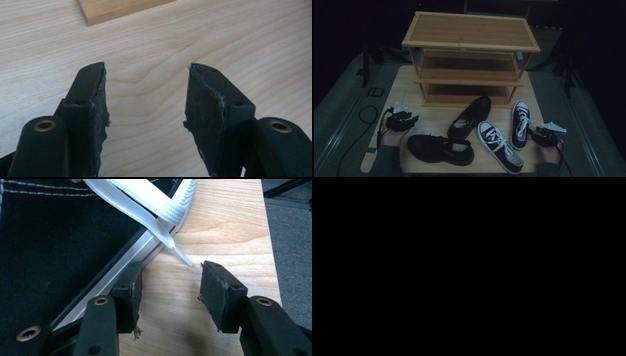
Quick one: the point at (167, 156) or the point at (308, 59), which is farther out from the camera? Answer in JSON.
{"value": "point at (308, 59)"}

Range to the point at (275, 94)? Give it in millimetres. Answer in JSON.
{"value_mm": 196}

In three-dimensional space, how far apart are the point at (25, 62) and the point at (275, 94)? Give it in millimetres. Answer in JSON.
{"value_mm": 184}

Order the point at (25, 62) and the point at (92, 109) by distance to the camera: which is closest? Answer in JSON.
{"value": "point at (92, 109)"}

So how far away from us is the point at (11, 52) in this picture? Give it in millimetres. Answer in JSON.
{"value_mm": 176}

